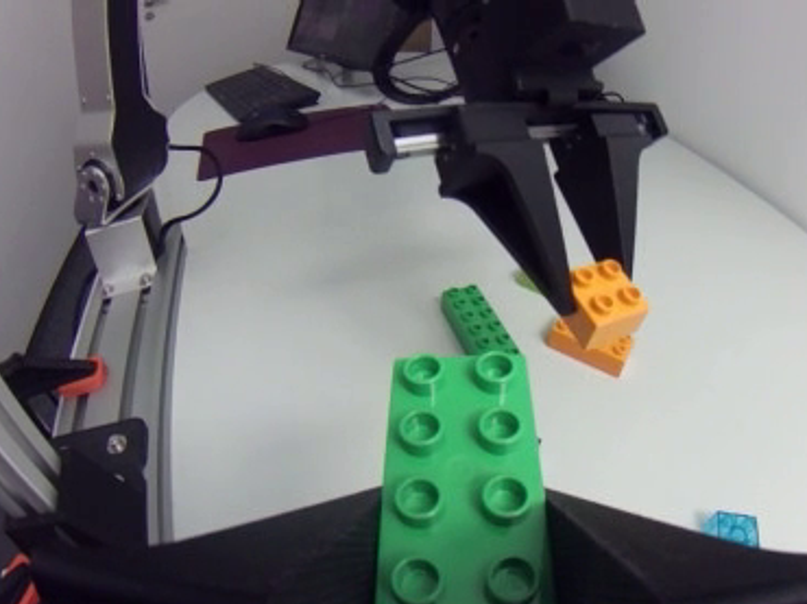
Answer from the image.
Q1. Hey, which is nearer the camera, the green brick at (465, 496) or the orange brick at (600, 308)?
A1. The green brick

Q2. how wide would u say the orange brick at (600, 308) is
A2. 1.3 inches

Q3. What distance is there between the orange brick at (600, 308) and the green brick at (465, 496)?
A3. 5.1 inches

